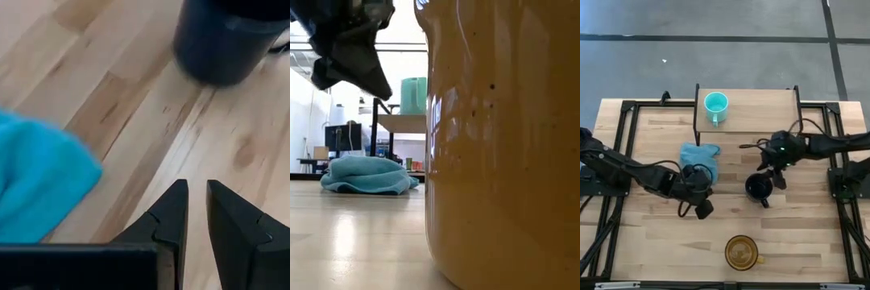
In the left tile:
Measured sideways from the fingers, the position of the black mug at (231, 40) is 3.2 cm right.
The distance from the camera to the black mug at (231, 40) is 20.5 cm.
